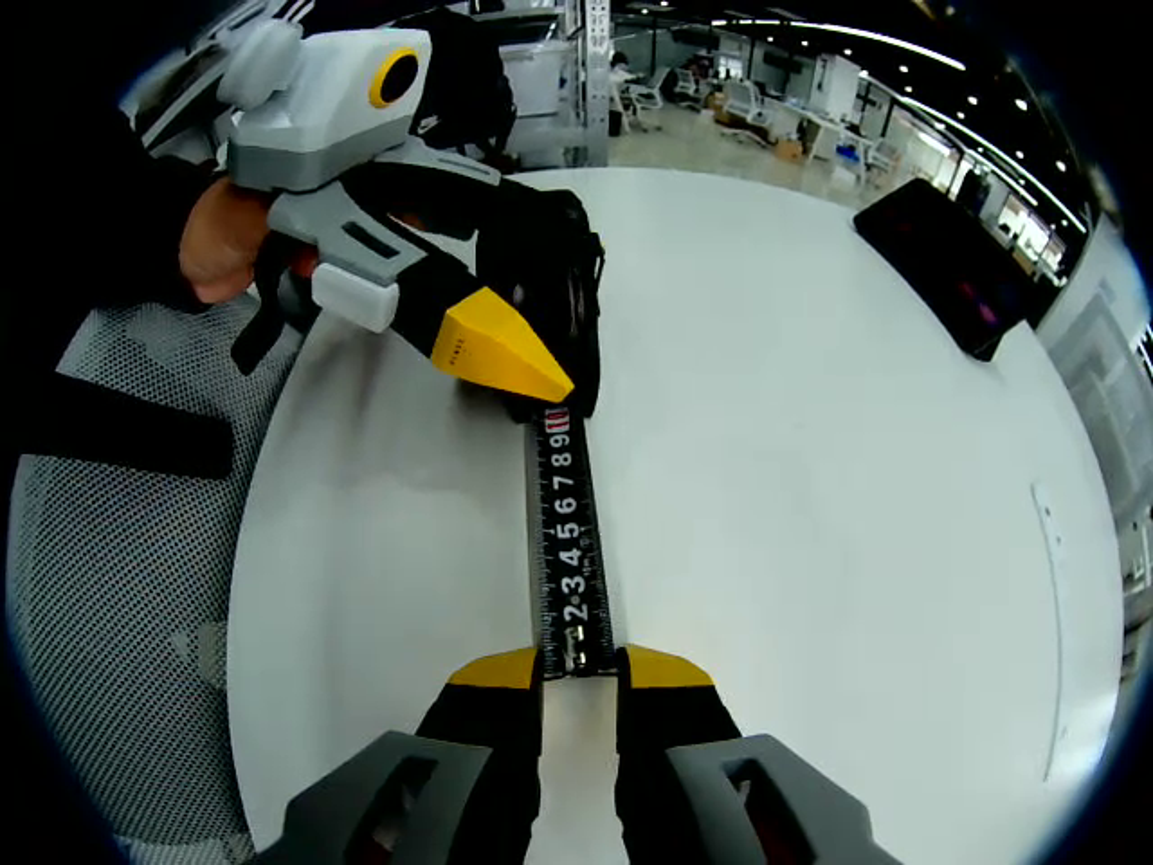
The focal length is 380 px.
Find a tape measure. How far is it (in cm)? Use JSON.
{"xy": [573, 626], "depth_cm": 10.9}
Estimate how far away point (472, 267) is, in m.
0.258
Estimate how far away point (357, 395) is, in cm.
19.3
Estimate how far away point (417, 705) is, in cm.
11.7
